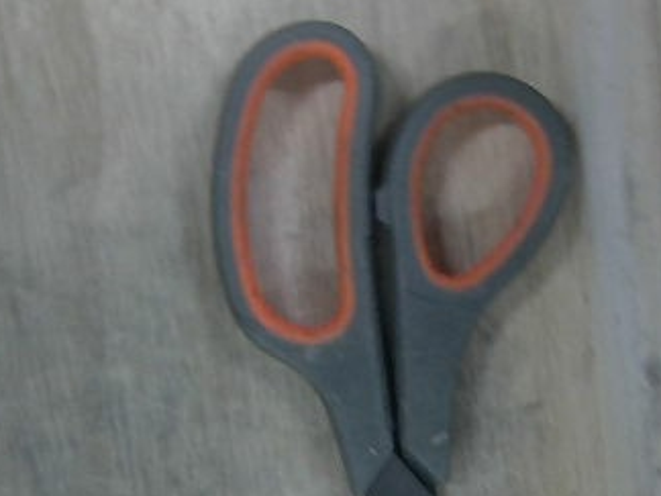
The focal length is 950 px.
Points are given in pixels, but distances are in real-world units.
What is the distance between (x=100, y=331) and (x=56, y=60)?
2.32 inches

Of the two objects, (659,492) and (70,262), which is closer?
(659,492)

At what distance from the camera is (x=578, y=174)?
20.8 cm

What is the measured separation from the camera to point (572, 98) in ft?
0.681

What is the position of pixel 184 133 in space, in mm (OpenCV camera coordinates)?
(-31, -25, 214)

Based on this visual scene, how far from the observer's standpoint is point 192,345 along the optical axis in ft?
0.712

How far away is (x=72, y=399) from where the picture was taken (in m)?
0.218

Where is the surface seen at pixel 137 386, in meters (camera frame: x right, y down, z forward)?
(-0.043, 0.031, 0.217)

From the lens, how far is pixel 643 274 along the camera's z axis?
0.588ft

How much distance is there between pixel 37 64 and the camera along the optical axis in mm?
214

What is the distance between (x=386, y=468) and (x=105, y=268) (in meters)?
0.077

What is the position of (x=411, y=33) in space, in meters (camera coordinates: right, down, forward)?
(0.018, -0.047, 0.212)

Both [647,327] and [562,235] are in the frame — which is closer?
[647,327]

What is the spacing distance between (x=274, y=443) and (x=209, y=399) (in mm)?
18

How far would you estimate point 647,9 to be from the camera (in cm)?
17.1

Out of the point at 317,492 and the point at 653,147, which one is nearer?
the point at 653,147

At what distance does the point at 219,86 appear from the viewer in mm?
214

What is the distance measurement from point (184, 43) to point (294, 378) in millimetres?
77

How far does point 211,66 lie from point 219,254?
0.041 m

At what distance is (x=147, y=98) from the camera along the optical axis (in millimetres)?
214

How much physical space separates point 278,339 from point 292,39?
6.4 cm
